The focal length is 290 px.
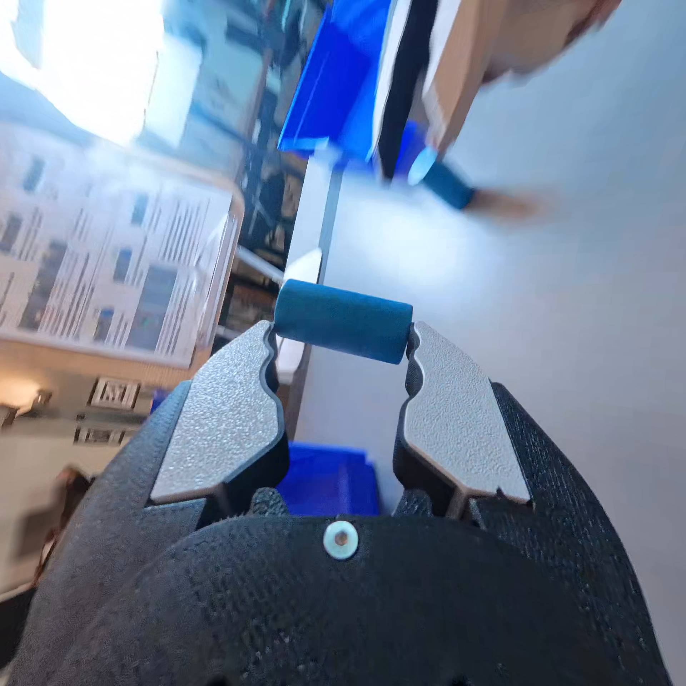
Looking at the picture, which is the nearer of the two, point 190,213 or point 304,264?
point 190,213

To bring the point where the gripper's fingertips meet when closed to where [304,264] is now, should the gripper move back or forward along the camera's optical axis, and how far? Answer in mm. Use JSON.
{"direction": "forward", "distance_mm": 428}

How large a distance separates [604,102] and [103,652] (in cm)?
34.7

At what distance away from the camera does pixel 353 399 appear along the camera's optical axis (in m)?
0.358

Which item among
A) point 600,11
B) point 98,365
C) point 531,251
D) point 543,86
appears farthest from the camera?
point 98,365

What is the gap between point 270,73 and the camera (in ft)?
12.157

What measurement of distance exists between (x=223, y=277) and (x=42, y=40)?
0.322 metres

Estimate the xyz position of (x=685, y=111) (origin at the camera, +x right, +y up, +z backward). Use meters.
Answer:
(0.201, 0.136, -0.169)

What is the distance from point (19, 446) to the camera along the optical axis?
127.17 inches

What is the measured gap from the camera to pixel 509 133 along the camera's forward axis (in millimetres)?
262

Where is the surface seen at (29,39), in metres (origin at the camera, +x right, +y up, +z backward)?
(-0.368, 0.357, -0.338)

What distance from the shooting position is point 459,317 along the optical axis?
0.857 ft

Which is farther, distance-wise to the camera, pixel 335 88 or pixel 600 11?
pixel 335 88

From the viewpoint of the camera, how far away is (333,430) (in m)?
0.375

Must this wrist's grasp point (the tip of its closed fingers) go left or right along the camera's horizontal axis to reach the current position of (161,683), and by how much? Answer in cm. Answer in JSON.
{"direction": "left", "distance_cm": 2.2}

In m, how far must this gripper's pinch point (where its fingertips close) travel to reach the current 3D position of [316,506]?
0.307

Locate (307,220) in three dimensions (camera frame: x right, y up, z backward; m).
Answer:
(-0.076, 0.263, -0.619)

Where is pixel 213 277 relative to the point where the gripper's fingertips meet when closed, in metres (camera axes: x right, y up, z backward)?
(-0.192, 0.088, -0.285)

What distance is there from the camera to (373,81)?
1.676ft

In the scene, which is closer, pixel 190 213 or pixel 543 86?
pixel 543 86

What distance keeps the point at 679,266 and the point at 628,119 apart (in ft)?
0.366

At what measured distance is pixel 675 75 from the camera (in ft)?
0.578

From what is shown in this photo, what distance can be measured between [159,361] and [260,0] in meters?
5.929

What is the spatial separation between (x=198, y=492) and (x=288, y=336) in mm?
84

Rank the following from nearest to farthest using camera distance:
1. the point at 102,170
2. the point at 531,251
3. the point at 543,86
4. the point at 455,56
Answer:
the point at 455,56 → the point at 531,251 → the point at 543,86 → the point at 102,170

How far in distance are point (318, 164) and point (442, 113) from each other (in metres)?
0.622

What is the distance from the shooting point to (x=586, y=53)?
0.222 m
